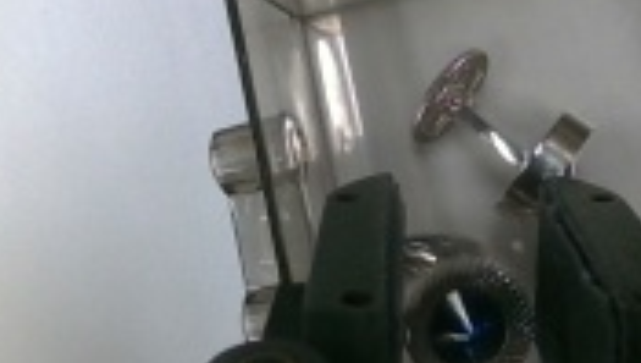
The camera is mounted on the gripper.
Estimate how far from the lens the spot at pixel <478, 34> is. About 127 millimeters.
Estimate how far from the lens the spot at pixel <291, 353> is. About 71 millimeters.
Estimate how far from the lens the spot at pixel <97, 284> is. About 147 millimeters.
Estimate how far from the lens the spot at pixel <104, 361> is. About 146 millimeters.
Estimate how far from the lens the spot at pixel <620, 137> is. About 121 millimeters.
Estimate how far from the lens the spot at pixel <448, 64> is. About 128 millimeters.
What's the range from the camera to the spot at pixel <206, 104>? About 141 millimeters.
